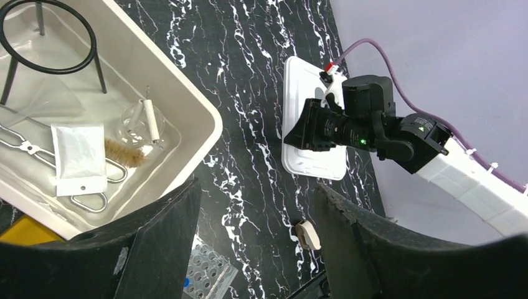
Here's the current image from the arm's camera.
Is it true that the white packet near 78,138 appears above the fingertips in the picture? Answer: Yes.
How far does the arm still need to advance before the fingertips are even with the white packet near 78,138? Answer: Roughly 0.159 m ahead of the tips.
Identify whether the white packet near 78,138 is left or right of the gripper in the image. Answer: Left, I think.
